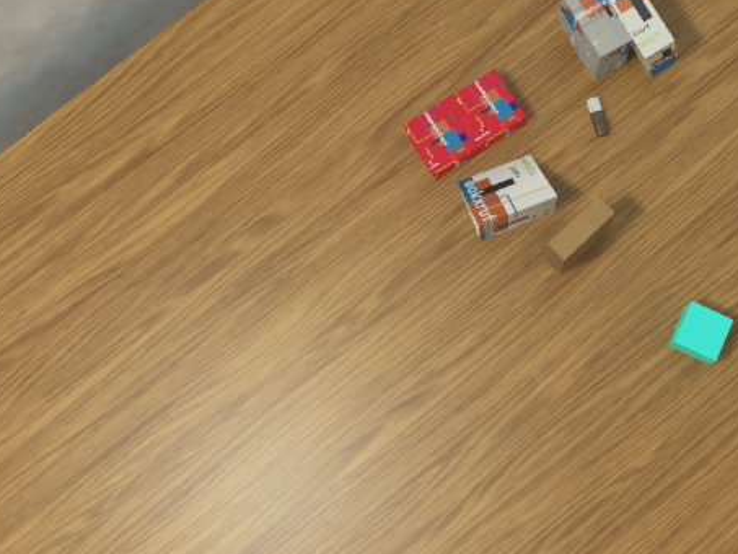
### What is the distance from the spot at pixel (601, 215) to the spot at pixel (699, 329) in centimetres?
14.7

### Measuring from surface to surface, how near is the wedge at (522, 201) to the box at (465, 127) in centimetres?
1.3

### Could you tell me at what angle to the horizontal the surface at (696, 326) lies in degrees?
0

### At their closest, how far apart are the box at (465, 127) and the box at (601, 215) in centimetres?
11.5

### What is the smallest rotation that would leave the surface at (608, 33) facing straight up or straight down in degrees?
0

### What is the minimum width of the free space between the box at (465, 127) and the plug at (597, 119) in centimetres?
6.5

